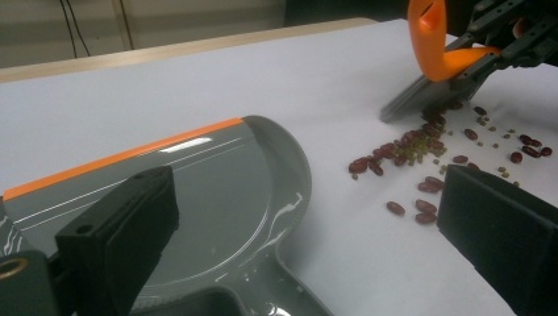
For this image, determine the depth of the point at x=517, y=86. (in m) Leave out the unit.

0.400

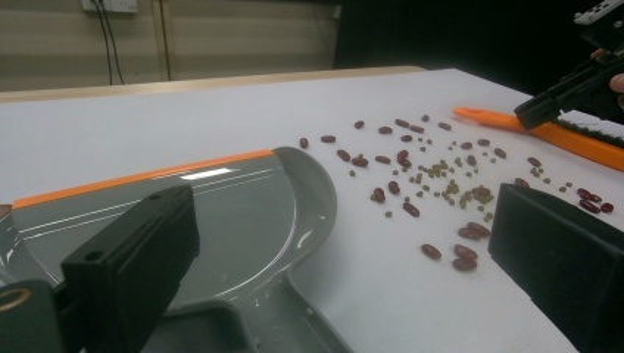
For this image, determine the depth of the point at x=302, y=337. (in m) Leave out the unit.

0.121

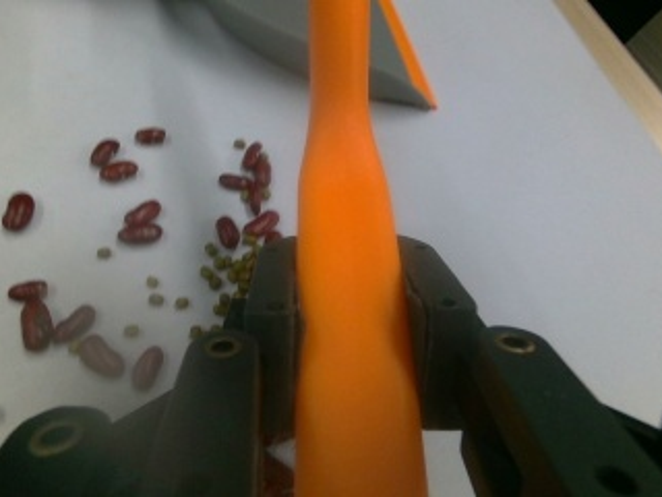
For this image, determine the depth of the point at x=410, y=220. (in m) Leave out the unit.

0.214

